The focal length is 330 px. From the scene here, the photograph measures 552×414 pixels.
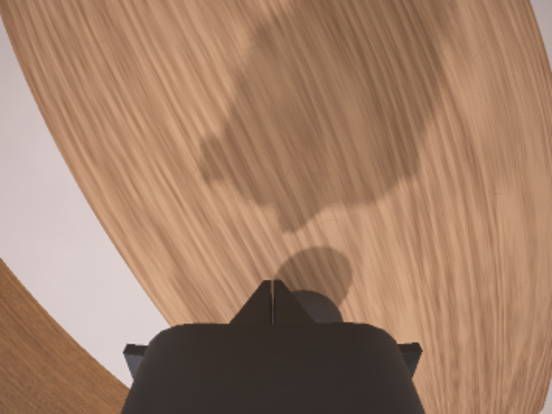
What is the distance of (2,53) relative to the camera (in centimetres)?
15.1

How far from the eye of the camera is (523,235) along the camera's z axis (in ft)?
0.67

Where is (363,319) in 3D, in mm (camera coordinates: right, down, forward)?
(62, 78, 220)

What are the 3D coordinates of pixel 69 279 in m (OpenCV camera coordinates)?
(-0.148, 0.051, 0.204)

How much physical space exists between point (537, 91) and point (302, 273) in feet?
0.67

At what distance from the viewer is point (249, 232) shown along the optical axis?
0.642 ft

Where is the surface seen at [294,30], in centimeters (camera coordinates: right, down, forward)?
(1.0, -9.3, 16.0)

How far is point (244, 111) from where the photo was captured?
0.569 feet

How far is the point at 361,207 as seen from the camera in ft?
0.63

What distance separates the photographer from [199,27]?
15.7 centimetres

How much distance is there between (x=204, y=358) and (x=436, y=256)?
6.94 inches

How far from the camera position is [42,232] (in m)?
0.19

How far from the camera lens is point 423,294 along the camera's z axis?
0.21 metres

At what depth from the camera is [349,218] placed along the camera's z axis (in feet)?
0.64
